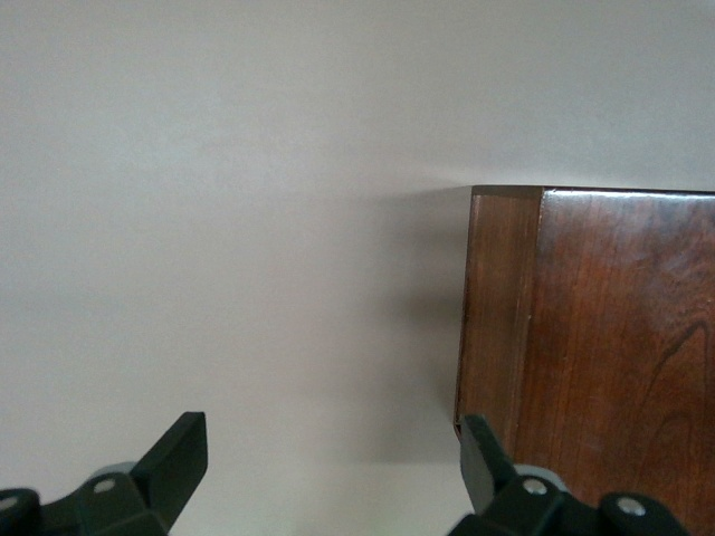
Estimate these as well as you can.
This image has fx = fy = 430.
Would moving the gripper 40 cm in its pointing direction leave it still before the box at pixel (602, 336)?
no
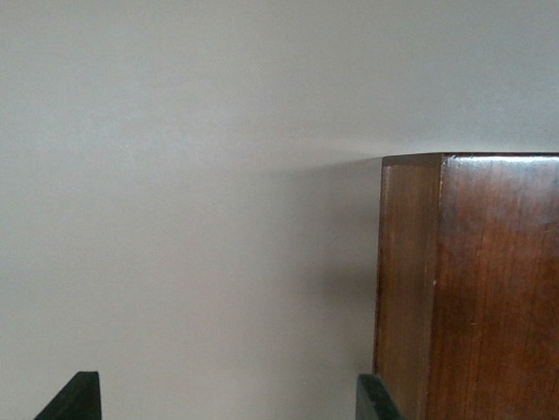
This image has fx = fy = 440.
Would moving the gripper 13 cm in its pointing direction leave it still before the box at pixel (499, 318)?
yes
